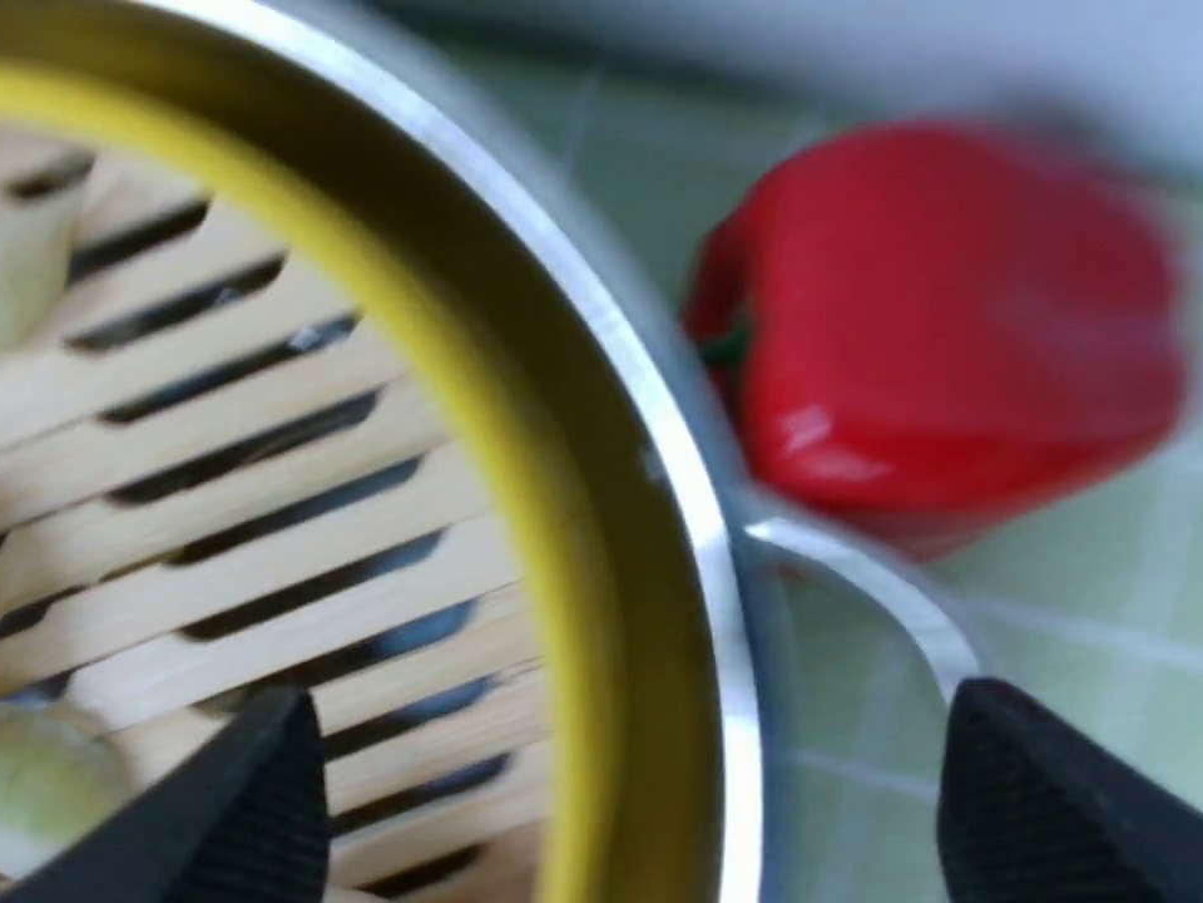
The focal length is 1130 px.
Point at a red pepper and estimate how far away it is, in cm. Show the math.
Location: (935, 284)
Edges: (853, 133), (1031, 507)
Size in pixels = sqrt((1031 - 853)^2 + (507 - 133)^2) = 414 px
Real size: about 6.2 cm
Depth = focal length * real size / size in pixels = 1130 * 6.2 / 414 = 16.9 cm
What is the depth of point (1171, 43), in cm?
18.8
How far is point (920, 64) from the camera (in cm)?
21.2
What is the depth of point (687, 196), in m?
0.23
